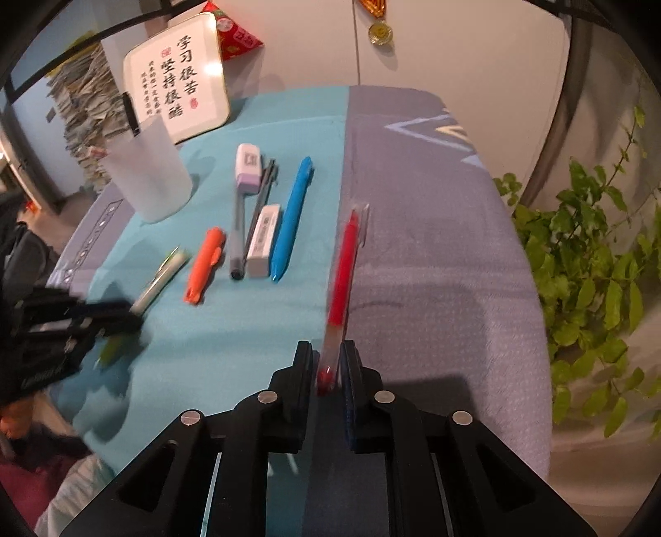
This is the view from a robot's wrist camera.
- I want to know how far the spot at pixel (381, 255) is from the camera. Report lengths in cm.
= 16.5
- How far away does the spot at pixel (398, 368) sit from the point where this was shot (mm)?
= 126
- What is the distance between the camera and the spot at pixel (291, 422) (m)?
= 0.072
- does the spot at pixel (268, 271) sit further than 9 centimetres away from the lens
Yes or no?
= yes
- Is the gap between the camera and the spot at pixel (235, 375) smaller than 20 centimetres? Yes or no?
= yes
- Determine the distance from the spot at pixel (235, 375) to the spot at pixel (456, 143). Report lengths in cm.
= 31.2
